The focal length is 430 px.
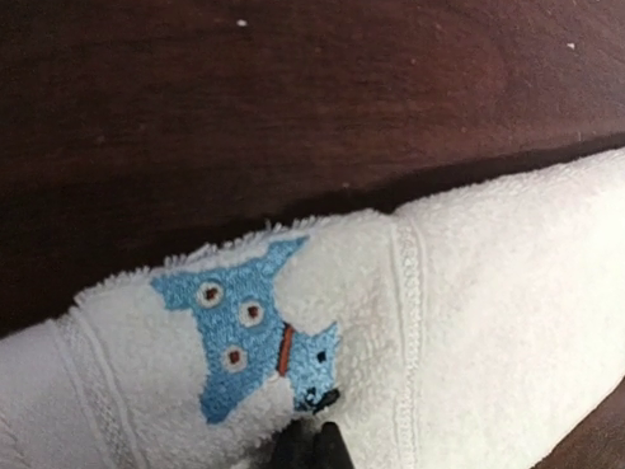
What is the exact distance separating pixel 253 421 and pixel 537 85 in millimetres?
133

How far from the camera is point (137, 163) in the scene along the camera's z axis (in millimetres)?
75

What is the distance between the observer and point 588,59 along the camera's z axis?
14.4 centimetres

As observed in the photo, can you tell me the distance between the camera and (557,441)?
158 mm

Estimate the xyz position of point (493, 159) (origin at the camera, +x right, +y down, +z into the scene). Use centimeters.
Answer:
(5.4, -2.2, 11.8)

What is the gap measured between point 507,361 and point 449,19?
105mm

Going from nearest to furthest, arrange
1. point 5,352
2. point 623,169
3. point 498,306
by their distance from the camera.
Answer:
point 5,352 < point 498,306 < point 623,169

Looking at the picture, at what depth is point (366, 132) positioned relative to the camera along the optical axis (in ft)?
0.317

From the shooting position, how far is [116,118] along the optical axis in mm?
72

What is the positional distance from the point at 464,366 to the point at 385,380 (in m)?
0.030

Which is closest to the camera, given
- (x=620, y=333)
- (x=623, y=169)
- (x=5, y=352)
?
(x=5, y=352)

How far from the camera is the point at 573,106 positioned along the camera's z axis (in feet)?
0.455

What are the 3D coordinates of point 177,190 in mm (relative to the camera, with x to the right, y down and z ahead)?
(-26, -8, 79)

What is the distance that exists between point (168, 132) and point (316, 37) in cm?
3.9

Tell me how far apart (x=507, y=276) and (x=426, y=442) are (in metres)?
0.054

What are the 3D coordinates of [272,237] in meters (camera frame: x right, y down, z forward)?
(-0.008, 0.001, 0.084)

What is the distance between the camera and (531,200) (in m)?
0.121

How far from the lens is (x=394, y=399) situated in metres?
0.100

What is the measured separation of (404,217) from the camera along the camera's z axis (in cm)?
10.0

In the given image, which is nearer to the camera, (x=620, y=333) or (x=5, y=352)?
(x=5, y=352)

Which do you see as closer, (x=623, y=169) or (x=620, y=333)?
(x=623, y=169)

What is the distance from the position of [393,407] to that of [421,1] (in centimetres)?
10.6

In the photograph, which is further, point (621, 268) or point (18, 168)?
point (621, 268)
